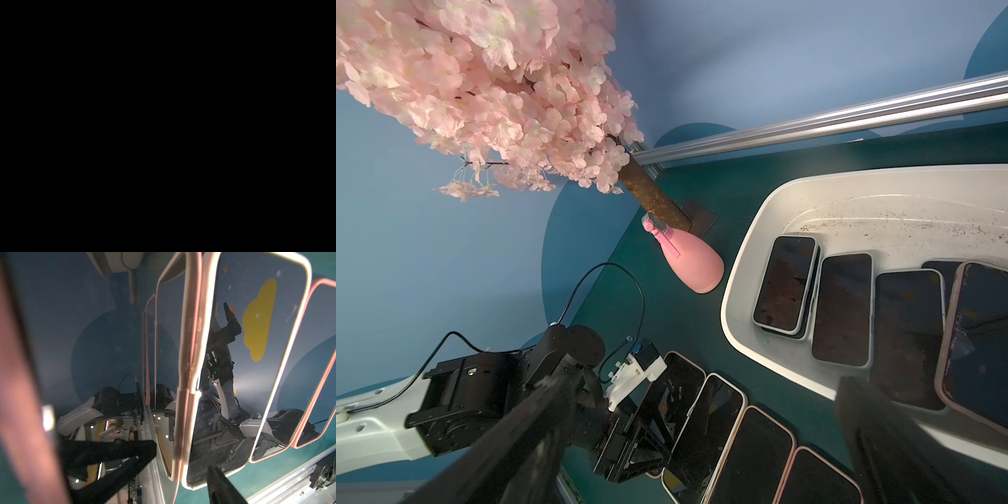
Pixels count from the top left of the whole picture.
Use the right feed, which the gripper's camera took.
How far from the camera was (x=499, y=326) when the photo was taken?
746 millimetres

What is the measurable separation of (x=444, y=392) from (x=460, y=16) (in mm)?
352

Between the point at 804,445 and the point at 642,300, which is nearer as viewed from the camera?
the point at 804,445

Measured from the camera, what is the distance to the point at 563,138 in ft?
1.401

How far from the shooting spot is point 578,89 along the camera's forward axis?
16.24 inches

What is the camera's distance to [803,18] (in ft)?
1.357

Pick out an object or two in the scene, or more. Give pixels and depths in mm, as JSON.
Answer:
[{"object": "pink-cased phone", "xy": [996, 349], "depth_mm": 244}]

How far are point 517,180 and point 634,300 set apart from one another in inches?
13.29

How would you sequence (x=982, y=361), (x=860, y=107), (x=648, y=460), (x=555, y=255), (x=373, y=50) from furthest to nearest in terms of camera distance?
(x=555, y=255) → (x=860, y=107) → (x=648, y=460) → (x=373, y=50) → (x=982, y=361)

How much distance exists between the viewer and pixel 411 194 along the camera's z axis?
0.611 meters

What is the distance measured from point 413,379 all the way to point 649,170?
737mm

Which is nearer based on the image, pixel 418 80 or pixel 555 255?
pixel 418 80

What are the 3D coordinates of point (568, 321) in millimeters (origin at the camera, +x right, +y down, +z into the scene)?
(-280, 173, 810)

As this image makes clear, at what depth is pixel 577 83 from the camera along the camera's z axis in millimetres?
405

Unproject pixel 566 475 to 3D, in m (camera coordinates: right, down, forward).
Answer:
(-0.185, 0.370, 0.539)

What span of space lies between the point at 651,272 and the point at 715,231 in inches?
7.24

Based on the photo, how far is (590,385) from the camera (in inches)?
13.92

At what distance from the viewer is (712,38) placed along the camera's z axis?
518 mm
